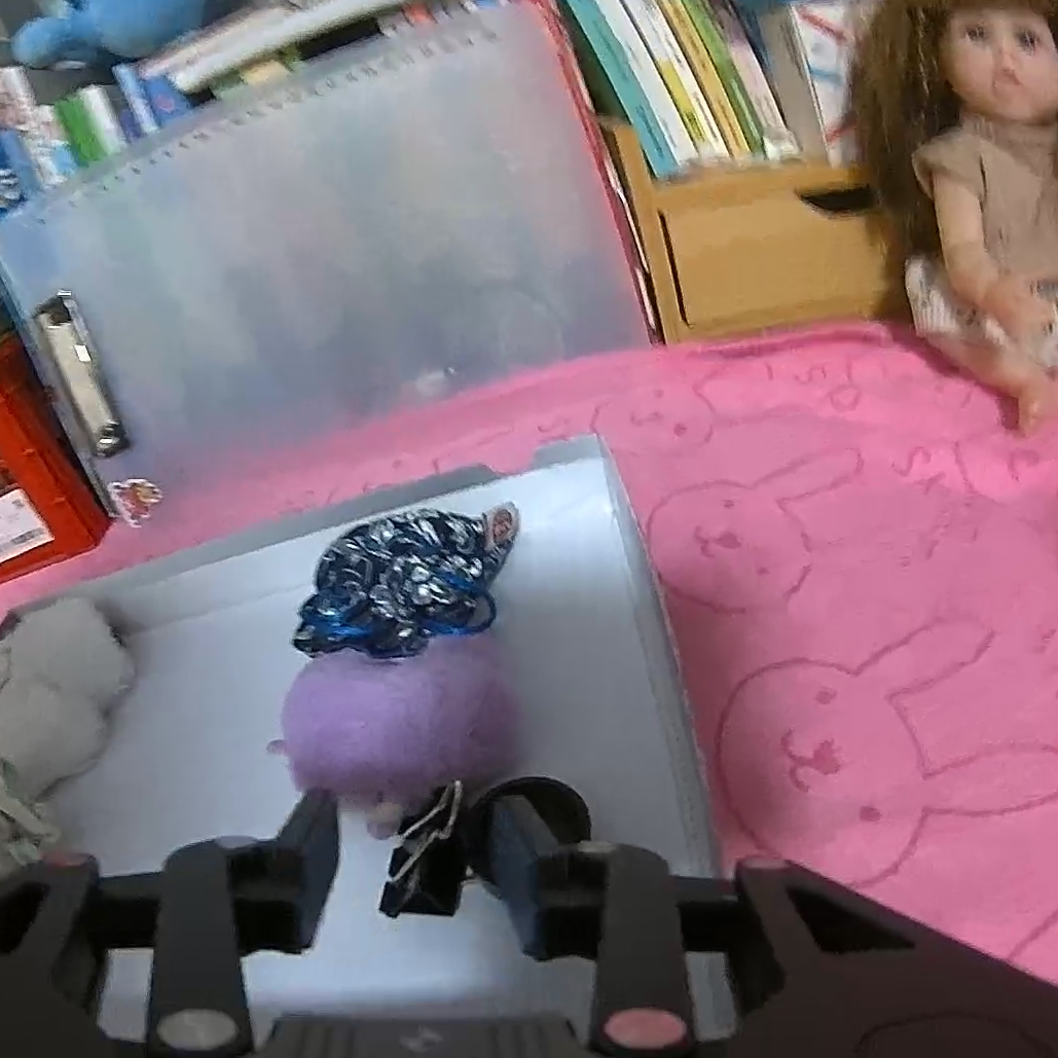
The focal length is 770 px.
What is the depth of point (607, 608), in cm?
25.6
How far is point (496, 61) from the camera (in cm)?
30.3
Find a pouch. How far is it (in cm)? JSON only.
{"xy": [408, 579], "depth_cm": 24.7}
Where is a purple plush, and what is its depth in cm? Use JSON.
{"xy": [398, 728], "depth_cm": 20.8}
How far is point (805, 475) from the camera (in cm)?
27.8
